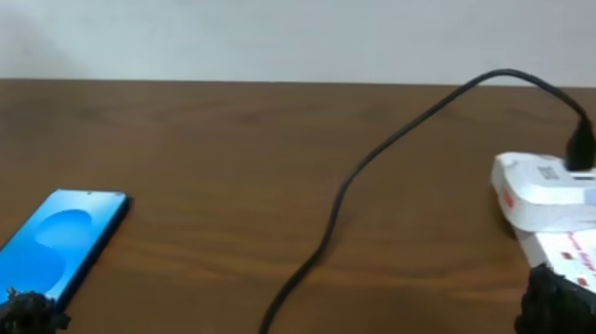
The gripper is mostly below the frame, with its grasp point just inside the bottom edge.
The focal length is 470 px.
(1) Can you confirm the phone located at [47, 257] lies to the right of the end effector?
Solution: No
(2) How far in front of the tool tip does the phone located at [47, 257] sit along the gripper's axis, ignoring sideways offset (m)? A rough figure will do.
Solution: 0.21 m
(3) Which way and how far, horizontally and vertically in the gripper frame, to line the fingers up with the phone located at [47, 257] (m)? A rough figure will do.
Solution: 0.16 m left; 0.14 m down
